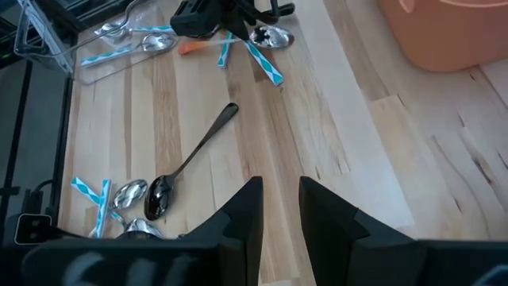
In this photo, which edge of the dark spoon at column 157, row 199 faces toward the light-blue handle at column 272, row 72: left or right?
=> right
If a wiper moved leftward across the whole photo, which would it pass later, the dark spoon at column 157, row 199 or the light-blue handle at column 272, row 72?
=> the dark spoon
